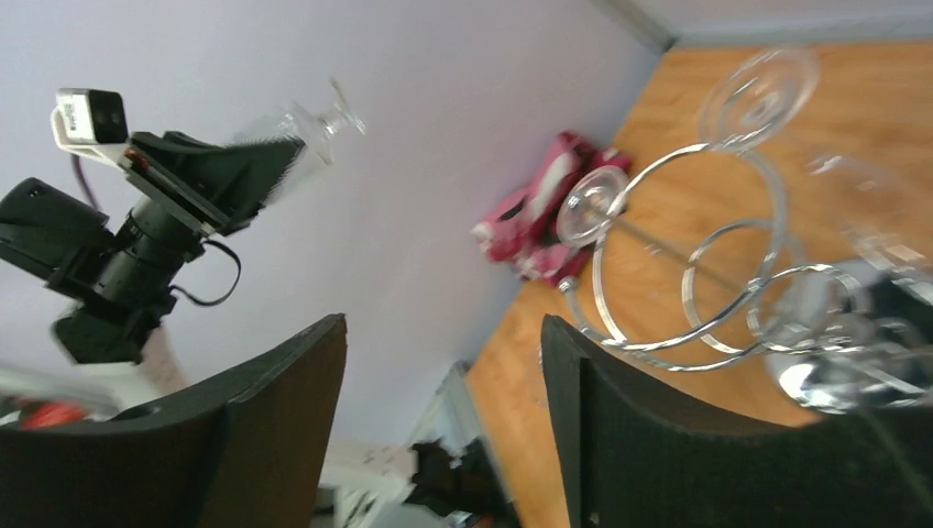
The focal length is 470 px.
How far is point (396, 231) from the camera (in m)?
0.87
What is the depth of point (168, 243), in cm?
39.6
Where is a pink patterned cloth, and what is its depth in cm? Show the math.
Pixel: (516, 239)
Edges: (516, 270), (586, 140)
Size in the image = √((586 − 516)² + (270 − 140)²) = 148 px
True size ≈ 25.7 cm
Depth = focal length × true size / size in the image = 470 × 25.7 / 148 = 81.6 cm
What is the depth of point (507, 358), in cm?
80.8
